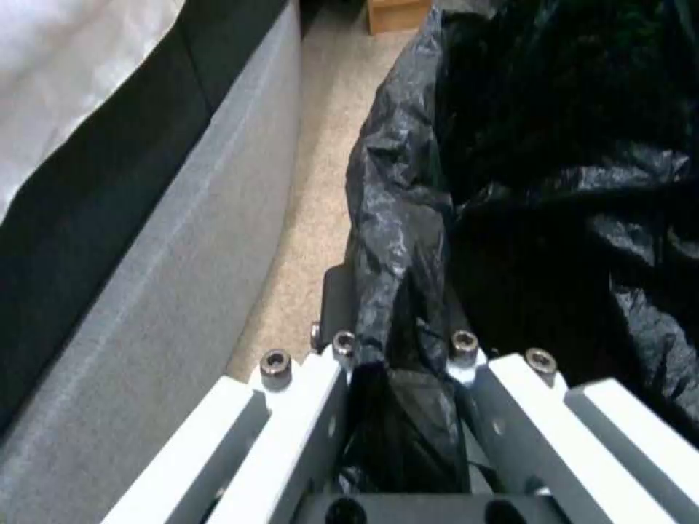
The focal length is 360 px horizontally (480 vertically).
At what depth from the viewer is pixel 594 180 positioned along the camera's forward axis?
0.182 meters

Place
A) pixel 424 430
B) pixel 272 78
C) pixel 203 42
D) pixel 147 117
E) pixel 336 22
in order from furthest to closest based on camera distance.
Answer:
pixel 336 22 > pixel 272 78 > pixel 203 42 > pixel 147 117 > pixel 424 430

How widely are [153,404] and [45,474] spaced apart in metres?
0.096

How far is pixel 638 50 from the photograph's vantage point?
15.9 centimetres

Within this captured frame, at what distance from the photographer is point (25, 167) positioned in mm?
217

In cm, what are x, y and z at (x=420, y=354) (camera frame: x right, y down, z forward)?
(2.0, 1.9, 9.8)

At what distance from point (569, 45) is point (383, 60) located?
0.802 m

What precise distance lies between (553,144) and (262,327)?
15.70 inches

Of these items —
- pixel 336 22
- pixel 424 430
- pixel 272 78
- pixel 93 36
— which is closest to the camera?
pixel 424 430

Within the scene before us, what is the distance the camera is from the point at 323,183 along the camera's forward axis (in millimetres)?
655

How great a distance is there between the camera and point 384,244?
106mm

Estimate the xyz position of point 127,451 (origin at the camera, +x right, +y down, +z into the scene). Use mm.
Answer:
(-199, 129, 319)

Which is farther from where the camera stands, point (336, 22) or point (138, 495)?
point (336, 22)

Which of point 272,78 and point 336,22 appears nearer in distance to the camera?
point 272,78

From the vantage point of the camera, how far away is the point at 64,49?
0.688ft

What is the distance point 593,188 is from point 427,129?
11.3 cm

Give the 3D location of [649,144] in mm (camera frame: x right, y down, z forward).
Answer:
(146, -42, 171)

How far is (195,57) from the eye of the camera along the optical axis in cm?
41.1

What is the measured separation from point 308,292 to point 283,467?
45.2cm

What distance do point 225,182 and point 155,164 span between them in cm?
8.4

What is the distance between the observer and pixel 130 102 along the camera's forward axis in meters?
0.318

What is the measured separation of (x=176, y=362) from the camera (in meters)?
0.367

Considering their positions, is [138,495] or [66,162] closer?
[138,495]
